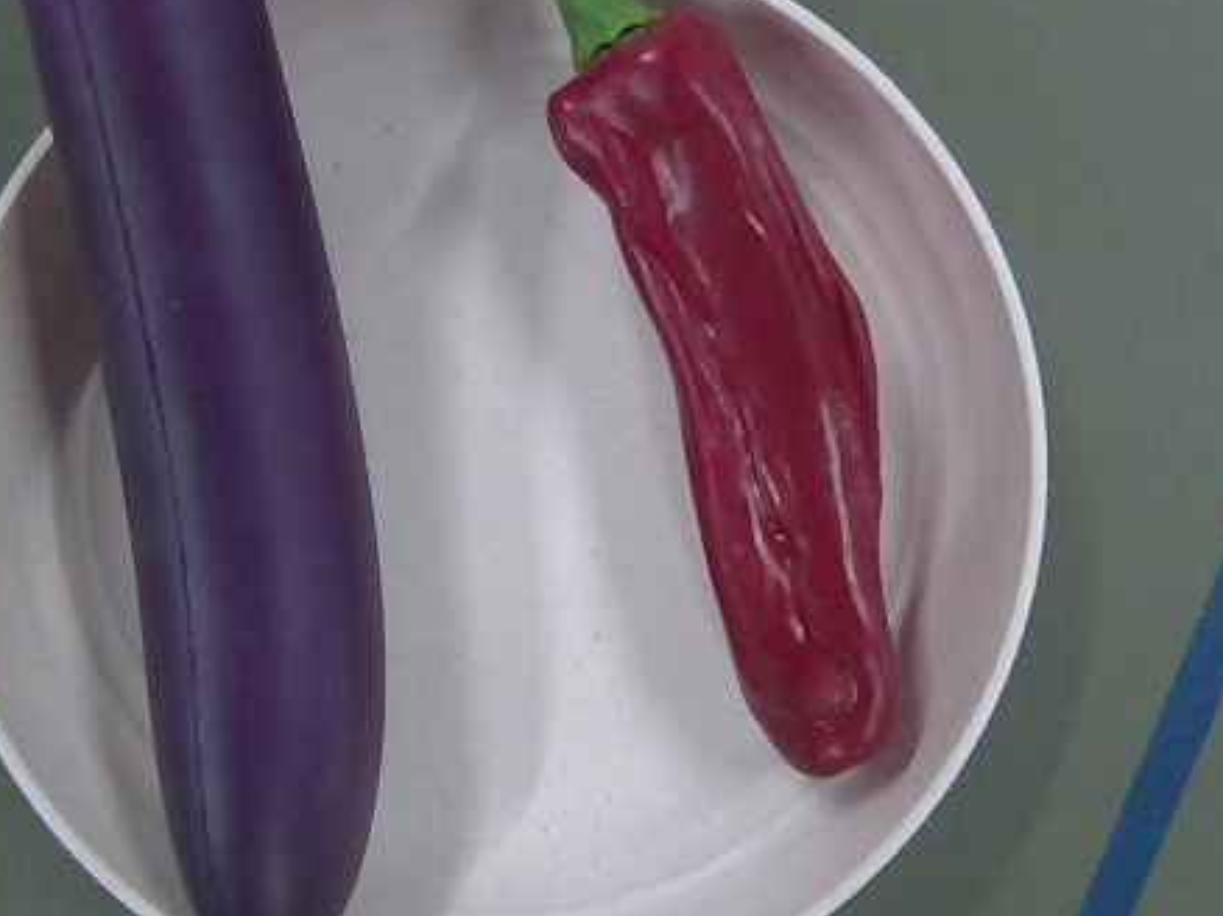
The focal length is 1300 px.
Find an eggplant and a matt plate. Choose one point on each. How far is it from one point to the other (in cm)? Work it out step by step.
Eggplant: at (227, 386), depth ≈ 21.4 cm
Matt plate: at (596, 844), depth ≈ 25.0 cm
Offset across the image ≈ 10.6 cm
Depth offset = 25.0 − 21.4 = 3.6 cm
Straight-line distance = √(offset across the image² + depth offset²) = √(10.6² + 3.6²) = 11.2 cm
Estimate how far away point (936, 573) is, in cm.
25.1
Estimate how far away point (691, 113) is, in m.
0.22
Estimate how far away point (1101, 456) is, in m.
0.26
